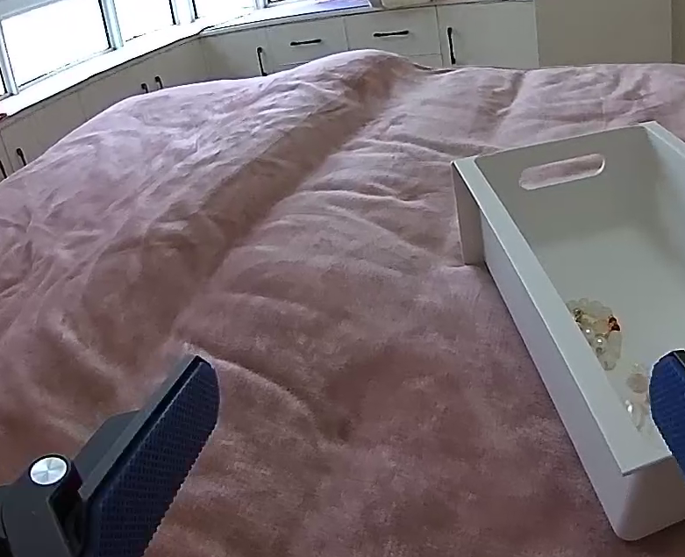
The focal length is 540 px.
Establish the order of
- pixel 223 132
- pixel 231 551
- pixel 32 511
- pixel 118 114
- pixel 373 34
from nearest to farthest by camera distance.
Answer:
pixel 32 511
pixel 231 551
pixel 223 132
pixel 118 114
pixel 373 34

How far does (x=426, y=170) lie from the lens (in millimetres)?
578

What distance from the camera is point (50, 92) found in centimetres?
157.9

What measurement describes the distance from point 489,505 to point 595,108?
0.602 meters

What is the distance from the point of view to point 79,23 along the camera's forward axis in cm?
219.3

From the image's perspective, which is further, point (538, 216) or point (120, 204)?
point (120, 204)

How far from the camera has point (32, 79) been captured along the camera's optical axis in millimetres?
2024

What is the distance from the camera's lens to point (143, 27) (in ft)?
8.400

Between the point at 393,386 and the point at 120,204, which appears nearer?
the point at 393,386

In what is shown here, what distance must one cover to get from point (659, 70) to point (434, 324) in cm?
69.7

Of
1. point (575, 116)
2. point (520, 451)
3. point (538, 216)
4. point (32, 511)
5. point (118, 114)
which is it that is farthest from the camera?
point (118, 114)

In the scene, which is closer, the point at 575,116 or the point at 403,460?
the point at 403,460

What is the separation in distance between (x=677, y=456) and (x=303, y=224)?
1.455 ft

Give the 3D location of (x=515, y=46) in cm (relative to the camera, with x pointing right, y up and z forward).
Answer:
(55.5, 75.6, 158.2)

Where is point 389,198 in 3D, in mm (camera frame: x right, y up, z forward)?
(47, 79, 532)

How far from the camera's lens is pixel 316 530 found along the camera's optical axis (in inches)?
10.93

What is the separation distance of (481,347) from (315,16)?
5.959 feet

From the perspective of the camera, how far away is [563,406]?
0.947 feet

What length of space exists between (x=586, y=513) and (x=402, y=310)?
20.4 centimetres

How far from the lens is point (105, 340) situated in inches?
16.09

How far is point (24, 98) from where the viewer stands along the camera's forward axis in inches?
65.40

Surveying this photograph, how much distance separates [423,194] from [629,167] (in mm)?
213

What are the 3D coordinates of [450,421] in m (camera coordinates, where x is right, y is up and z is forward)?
(0.064, -0.089, 0.319)
